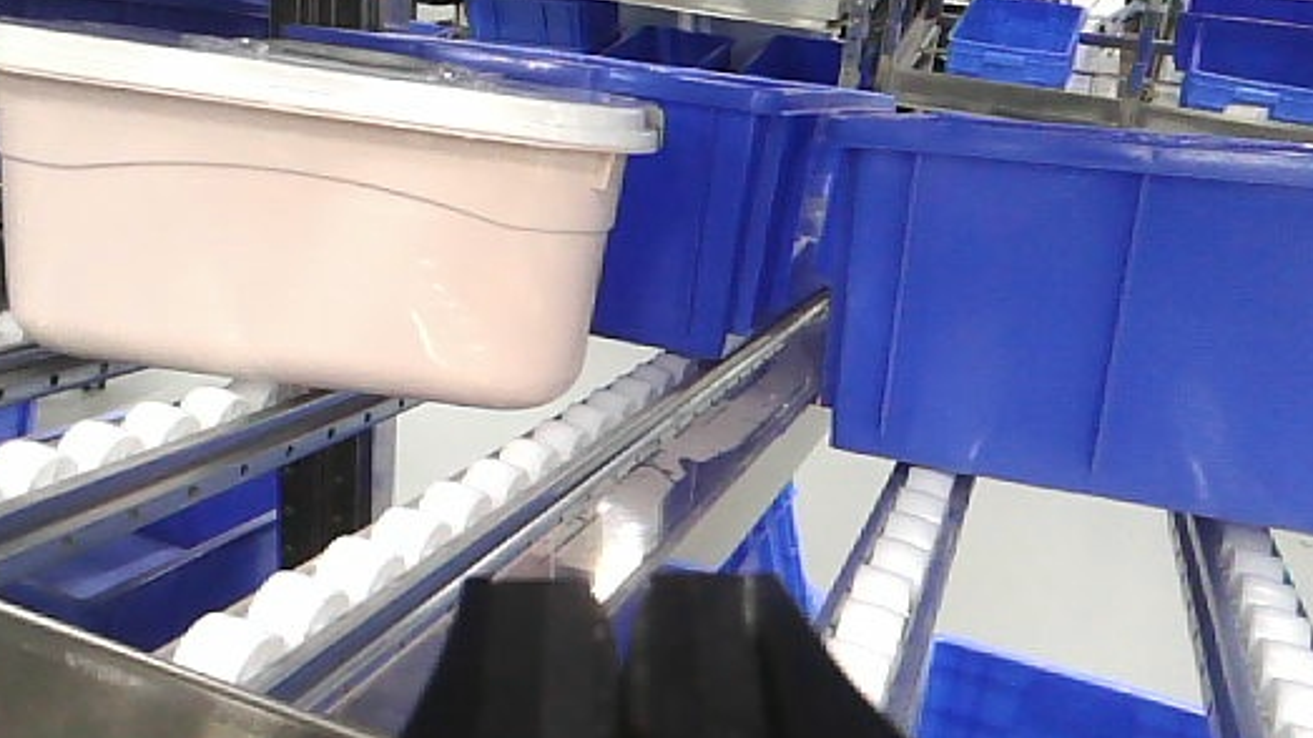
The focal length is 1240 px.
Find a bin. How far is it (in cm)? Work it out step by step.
Pixel: (297, 239)
Edge pixels: (2, 174), (604, 253)
Span in pixels = √((604 − 2)² + (253 − 174)²) = 607 px
Real span ≈ 27.1 cm
Depth = focal length × real span / span in pixels = 1240 × 27.1 / 607 = 55.4 cm
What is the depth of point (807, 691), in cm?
9.4
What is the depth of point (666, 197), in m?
0.73
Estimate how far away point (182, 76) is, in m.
0.53
